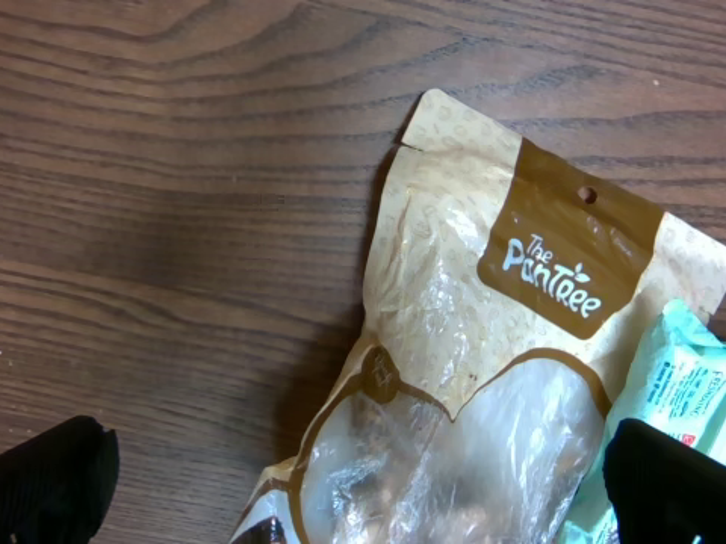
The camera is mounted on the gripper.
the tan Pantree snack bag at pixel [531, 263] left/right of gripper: right
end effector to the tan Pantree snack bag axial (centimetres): 9.5
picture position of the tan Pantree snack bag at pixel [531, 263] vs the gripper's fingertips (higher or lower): higher
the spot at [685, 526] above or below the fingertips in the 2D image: below
